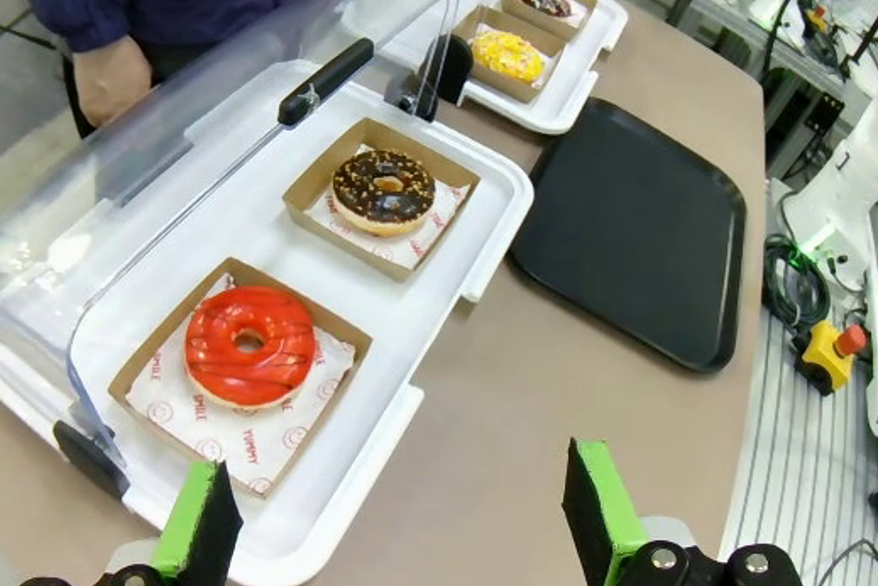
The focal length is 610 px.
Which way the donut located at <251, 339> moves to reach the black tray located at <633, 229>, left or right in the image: right.
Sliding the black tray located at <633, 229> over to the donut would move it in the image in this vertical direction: down.
